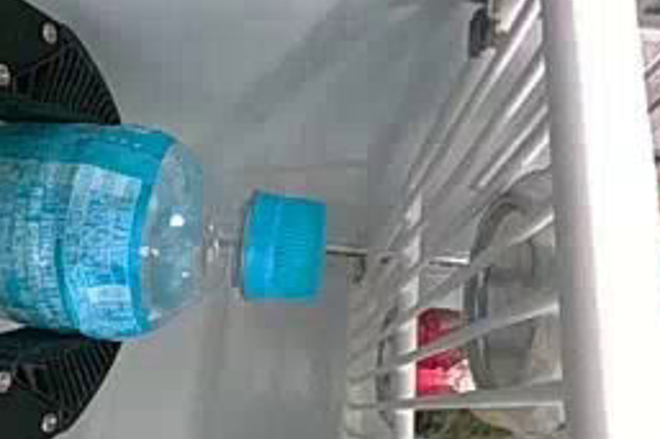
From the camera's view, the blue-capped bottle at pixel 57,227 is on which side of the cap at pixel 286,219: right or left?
left
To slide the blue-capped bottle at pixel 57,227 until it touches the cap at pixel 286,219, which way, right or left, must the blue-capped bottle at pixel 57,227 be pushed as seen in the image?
right
